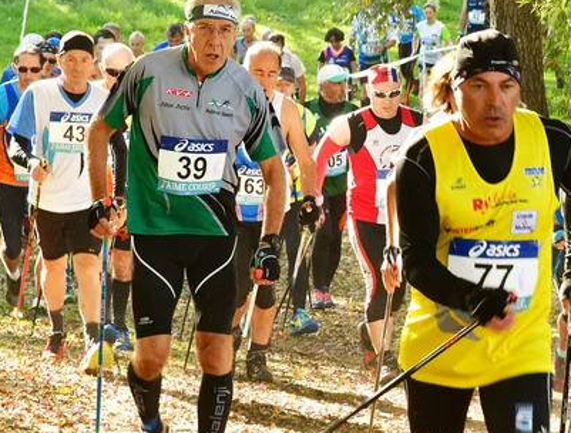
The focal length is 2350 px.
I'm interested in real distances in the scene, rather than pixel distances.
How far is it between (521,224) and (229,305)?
10.4ft

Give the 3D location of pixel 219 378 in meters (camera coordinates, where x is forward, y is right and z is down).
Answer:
(10.87, -0.30, 0.75)

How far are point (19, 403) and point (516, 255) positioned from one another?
7105mm

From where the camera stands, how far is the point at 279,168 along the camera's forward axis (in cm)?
1137

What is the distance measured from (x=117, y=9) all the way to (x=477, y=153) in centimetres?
4313

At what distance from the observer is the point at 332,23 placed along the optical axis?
53.2 m

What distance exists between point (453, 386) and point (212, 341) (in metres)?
2.98

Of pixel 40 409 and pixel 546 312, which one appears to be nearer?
pixel 546 312

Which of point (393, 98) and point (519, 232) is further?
point (393, 98)

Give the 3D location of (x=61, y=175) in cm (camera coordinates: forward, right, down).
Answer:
(1658, -157, -29)

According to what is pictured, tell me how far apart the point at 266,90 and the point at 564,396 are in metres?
7.09

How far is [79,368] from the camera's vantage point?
16.8 meters

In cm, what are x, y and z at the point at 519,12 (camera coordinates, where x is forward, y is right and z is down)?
(2181, 217, -190)

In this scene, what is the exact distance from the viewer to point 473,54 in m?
7.92

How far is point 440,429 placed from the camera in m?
8.10

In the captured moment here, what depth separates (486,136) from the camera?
795 cm

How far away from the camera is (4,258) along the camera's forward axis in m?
20.9

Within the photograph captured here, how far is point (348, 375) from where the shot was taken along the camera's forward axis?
18.0 m

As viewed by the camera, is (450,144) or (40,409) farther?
(40,409)

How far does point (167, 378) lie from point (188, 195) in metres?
6.42

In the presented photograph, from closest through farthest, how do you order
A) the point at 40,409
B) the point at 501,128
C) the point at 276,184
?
the point at 501,128 → the point at 276,184 → the point at 40,409

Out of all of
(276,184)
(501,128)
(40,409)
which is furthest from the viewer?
(40,409)

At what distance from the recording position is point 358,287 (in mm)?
26188
